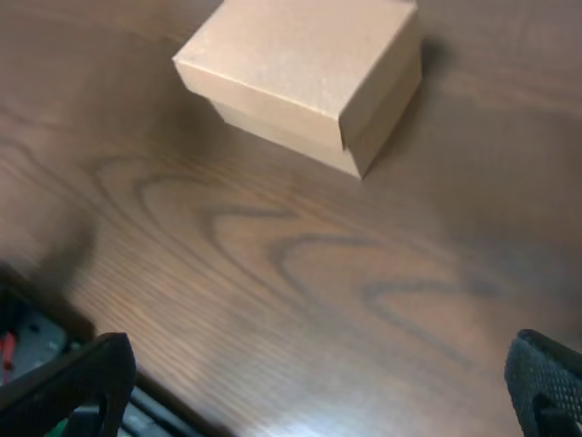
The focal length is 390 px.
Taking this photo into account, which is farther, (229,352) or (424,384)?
(229,352)

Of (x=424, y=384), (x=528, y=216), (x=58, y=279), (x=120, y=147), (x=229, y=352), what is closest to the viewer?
(x=424, y=384)

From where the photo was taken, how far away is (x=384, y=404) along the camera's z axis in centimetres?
30.4

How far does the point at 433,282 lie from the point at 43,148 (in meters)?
0.56

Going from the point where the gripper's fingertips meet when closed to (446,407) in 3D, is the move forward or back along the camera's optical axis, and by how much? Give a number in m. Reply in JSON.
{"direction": "forward", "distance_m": 0.194}

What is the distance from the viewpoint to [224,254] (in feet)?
1.34

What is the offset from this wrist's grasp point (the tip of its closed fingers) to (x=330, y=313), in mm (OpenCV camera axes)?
(29, 50, 253)

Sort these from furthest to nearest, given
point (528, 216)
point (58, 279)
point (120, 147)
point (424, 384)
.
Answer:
point (120, 147)
point (58, 279)
point (528, 216)
point (424, 384)

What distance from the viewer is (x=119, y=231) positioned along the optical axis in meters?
0.47

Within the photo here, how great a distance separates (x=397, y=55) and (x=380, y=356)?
254 mm

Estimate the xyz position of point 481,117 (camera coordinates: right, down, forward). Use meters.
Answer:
(0.189, -0.100, 0.375)

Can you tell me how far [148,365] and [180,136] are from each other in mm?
269

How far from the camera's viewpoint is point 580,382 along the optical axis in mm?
66

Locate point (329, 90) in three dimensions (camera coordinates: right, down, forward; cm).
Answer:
(3.1, -10.3, 31.4)

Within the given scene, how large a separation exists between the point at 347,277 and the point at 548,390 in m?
0.28

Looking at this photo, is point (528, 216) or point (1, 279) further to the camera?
point (1, 279)

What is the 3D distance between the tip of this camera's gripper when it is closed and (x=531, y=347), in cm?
4.8

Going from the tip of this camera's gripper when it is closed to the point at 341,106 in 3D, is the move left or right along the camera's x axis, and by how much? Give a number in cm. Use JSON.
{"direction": "right", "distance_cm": 3.3}

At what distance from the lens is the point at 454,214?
1.135ft

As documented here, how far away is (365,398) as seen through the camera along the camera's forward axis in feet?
1.02

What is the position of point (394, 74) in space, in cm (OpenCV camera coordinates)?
(9.2, -12.7, 34.1)

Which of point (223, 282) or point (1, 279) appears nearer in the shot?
point (223, 282)

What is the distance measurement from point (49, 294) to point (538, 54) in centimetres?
59.1

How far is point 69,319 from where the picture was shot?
43.9 cm

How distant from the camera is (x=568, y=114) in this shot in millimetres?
347

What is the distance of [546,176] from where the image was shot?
331mm

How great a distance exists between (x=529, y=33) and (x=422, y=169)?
195 mm
